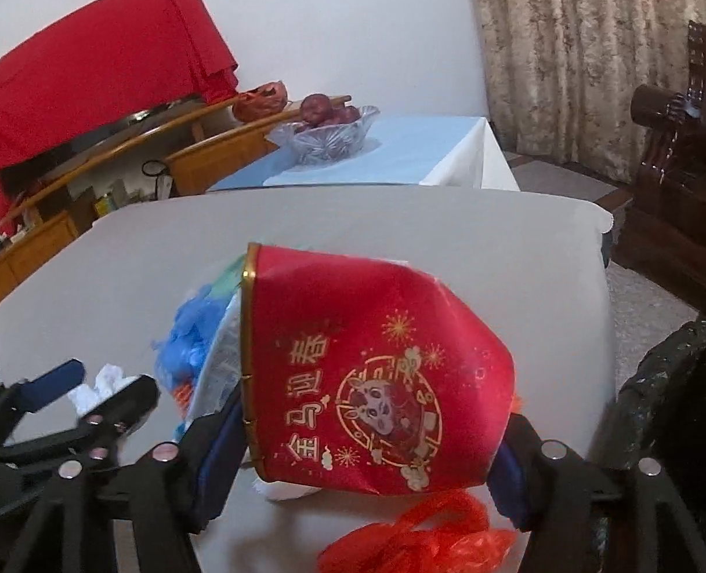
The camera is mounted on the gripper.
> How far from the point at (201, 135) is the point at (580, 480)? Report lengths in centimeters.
150.5 cm
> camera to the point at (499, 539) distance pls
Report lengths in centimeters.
11.6 cm
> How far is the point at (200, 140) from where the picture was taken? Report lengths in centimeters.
124.6 cm
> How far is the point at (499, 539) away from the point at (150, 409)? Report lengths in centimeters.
17.9 cm
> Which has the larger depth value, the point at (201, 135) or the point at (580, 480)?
the point at (201, 135)
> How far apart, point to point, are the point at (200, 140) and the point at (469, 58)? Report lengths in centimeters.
191.2 cm
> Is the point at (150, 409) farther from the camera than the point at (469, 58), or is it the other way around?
the point at (469, 58)
